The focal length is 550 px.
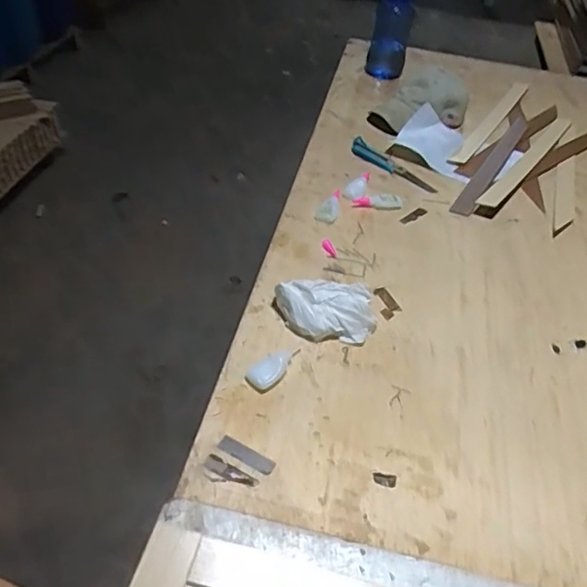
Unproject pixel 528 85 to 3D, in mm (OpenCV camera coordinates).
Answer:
(686, -608, 1604)

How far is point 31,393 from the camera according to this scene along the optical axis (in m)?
1.777

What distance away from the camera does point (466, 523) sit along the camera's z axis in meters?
0.668

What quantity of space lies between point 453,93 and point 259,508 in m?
1.083

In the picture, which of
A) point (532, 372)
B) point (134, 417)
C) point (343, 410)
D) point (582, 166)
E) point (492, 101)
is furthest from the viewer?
point (134, 417)

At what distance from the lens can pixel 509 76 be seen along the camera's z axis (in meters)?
1.629

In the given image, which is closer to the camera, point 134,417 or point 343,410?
point 343,410

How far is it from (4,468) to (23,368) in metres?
0.413

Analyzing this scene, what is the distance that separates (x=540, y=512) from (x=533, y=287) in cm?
43.6

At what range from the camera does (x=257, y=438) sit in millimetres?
723

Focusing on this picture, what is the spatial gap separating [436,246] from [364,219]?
0.154m

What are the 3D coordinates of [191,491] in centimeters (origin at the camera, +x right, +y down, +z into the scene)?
(-12.1, 23.7, 65.7)

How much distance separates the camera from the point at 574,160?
4.387 ft

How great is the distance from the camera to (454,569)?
621mm

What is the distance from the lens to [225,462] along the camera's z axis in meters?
0.689

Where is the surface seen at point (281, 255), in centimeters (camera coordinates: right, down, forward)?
(-2.3, -7.0, 100.5)

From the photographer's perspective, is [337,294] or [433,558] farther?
[337,294]

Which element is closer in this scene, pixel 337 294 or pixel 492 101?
pixel 337 294

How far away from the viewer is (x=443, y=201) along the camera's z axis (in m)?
1.171

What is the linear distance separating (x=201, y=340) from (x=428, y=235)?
113.9 centimetres

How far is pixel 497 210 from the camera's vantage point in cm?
115.0

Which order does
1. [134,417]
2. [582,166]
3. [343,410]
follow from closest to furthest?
[343,410] < [582,166] < [134,417]

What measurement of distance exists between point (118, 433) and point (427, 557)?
4.230 feet
